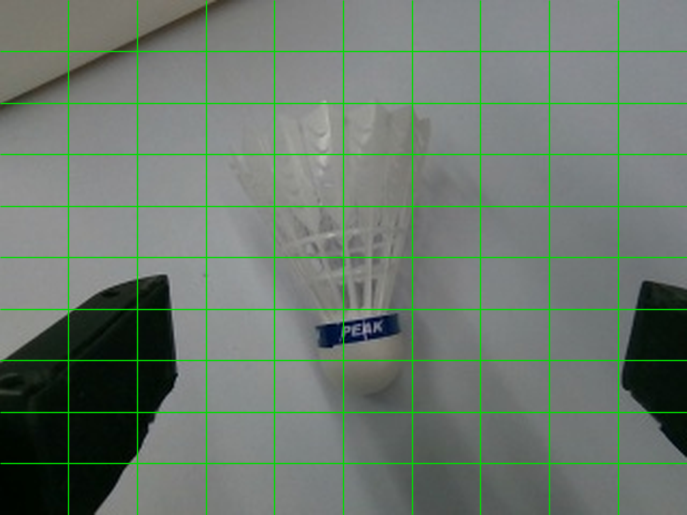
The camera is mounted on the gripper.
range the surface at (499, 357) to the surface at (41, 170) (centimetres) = 20
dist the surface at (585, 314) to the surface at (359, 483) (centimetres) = 9
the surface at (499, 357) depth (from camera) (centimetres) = 15
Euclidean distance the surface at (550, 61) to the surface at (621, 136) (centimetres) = 4
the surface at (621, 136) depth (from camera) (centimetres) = 17
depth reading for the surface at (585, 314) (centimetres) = 15
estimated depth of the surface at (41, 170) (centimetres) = 20
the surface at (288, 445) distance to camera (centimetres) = 15
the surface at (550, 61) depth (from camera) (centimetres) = 19
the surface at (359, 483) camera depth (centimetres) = 14
